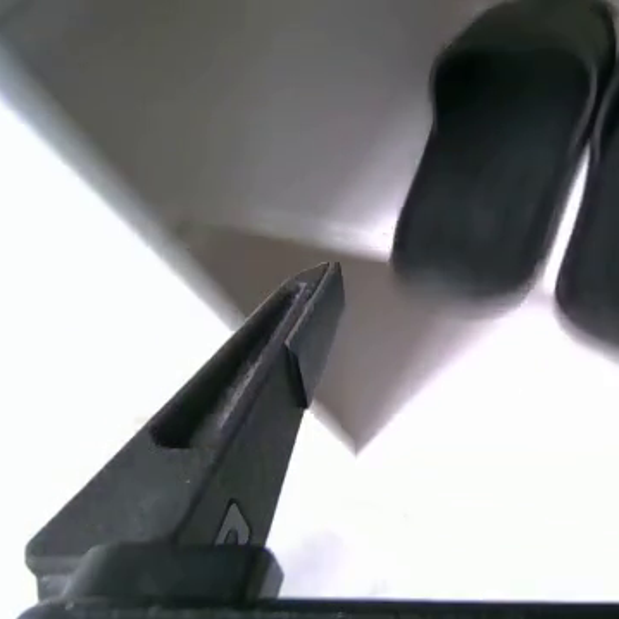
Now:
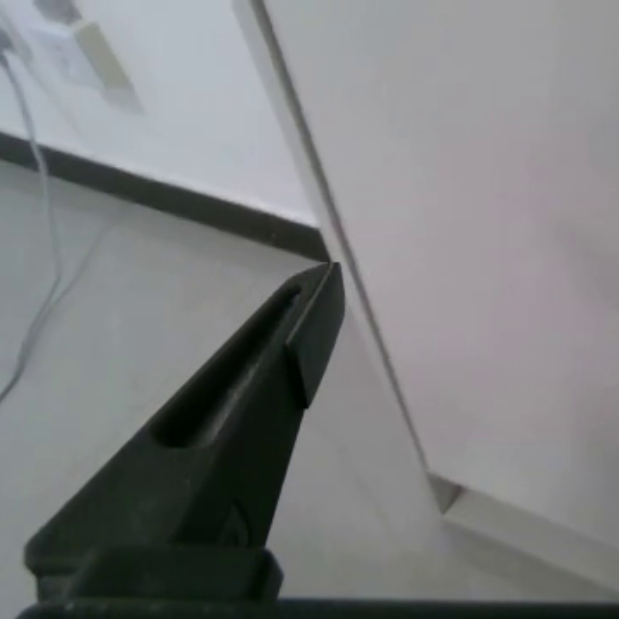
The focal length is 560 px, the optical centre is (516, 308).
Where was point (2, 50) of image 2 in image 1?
out of view
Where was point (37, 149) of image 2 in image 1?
out of view
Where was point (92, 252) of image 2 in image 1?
out of view
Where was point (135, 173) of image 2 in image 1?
out of view
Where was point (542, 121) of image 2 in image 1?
out of view
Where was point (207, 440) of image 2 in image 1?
on the gripper
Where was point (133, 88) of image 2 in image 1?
out of view
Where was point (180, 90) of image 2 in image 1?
out of view
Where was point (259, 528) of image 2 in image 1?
on the gripper
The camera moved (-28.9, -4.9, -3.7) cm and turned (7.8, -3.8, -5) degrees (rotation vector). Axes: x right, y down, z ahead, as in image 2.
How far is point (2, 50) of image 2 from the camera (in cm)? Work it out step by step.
Match in image 1: out of view, so can't triangulate
Depth by eye ≈ 77.7 cm
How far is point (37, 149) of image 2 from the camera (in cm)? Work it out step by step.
Match in image 1: out of view, so can't triangulate
Depth by eye ≈ 92.1 cm
